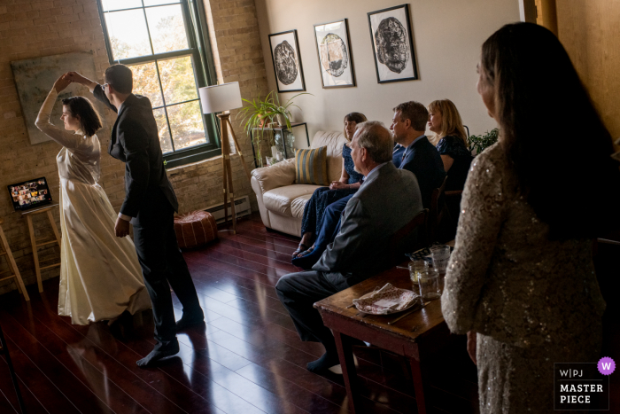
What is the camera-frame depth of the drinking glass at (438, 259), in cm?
239.5
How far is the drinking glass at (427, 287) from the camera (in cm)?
232.6
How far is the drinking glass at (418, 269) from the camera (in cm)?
241.6
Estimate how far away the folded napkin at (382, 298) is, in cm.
231.9
